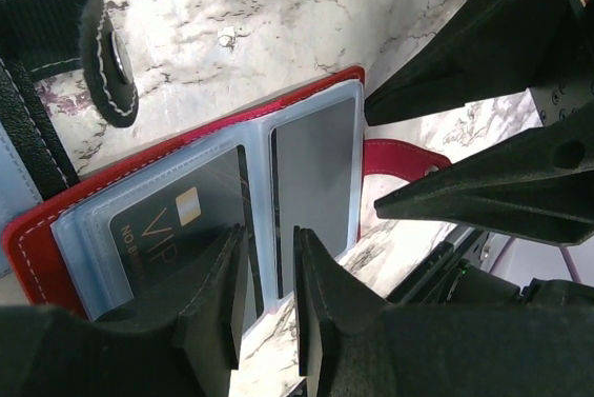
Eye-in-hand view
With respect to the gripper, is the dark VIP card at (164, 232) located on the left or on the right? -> left
